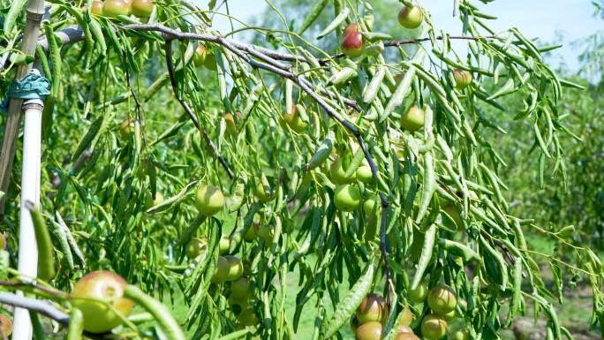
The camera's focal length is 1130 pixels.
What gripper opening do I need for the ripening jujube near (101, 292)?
4.2cm.
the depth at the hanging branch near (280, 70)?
117.4cm.
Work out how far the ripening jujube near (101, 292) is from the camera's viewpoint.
79.4cm.
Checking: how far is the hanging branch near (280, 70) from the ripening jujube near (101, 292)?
44.1cm.
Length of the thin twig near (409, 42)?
19.8cm.
